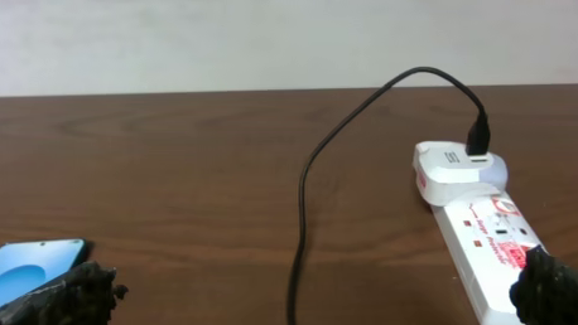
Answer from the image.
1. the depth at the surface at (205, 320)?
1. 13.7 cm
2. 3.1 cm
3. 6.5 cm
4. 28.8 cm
4
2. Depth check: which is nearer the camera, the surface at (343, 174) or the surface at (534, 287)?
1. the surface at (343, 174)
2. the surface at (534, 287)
2
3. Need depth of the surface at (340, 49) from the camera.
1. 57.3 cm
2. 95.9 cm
1
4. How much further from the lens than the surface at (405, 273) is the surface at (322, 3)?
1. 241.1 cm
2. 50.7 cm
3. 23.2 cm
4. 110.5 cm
3
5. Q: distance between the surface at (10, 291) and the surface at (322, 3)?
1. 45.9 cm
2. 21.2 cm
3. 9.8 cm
1
